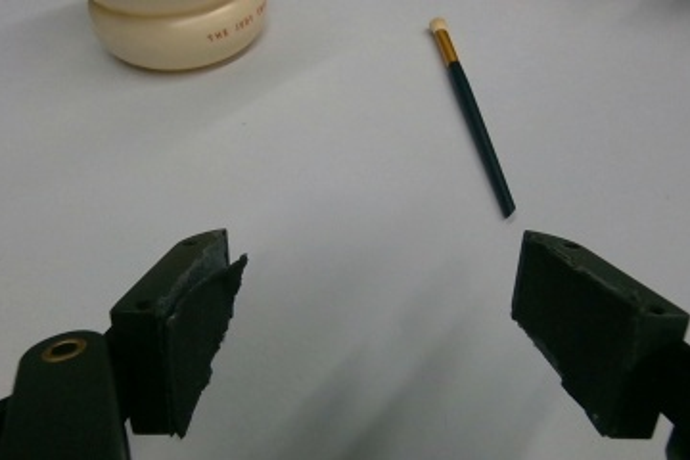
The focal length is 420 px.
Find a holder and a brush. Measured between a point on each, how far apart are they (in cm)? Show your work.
Holder: pixel (177, 33), depth ≈ 22.1 cm
Brush: pixel (474, 108), depth ≈ 21.9 cm
Difference in the image plane ≈ 16.3 cm
Depth difference = 22.1 - 21.9 = 0.2 cm
Straight-line distance = √(difference in the image plane² + depth difference²) = √(16.3² + 0.2²) = 16.3 cm
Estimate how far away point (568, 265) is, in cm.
8.1
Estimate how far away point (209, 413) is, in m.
0.13
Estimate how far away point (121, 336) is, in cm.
6.7
